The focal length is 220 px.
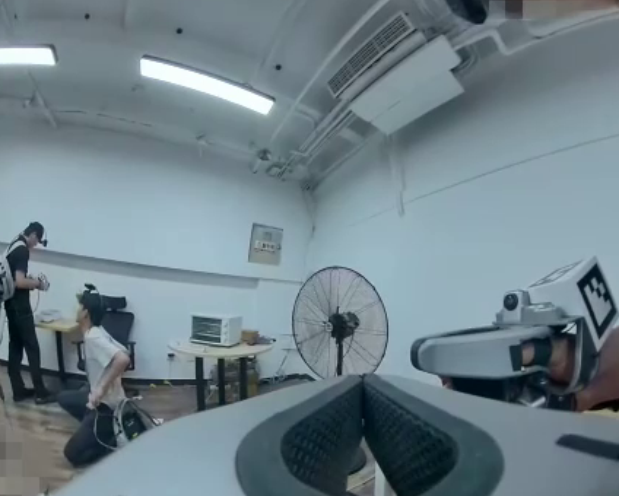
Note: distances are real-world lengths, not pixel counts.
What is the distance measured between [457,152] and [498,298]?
1.276m

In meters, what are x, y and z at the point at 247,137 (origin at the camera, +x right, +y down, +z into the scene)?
(-0.905, -1.540, 3.032)

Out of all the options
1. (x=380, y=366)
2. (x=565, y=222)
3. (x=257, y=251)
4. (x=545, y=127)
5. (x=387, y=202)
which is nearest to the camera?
(x=565, y=222)

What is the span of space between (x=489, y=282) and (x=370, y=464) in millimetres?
1621

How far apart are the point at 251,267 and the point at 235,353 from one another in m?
1.642

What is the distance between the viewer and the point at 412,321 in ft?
5.530

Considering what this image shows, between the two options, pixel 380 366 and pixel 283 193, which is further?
pixel 283 193

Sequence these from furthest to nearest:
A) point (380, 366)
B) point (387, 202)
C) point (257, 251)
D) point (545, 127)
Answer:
1. point (257, 251)
2. point (387, 202)
3. point (380, 366)
4. point (545, 127)

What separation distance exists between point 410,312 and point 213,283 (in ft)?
8.479

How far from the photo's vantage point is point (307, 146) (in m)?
2.902

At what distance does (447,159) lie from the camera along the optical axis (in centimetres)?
165.3

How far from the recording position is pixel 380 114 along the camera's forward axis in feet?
6.214

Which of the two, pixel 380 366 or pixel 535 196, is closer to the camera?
pixel 535 196

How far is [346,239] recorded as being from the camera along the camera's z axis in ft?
9.194

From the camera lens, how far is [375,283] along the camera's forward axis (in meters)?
2.187

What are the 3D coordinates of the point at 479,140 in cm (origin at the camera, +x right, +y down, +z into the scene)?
(132.4, -93.2, 138.6)

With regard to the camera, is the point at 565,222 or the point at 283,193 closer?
the point at 565,222

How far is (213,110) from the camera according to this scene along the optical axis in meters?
2.573

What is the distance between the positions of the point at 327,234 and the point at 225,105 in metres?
2.162

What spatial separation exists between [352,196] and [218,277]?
7.052 ft

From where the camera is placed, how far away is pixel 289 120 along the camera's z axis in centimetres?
269.9

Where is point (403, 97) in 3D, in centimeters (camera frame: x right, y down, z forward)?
(74.8, -135.0, 163.3)

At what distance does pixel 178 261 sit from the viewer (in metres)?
2.833
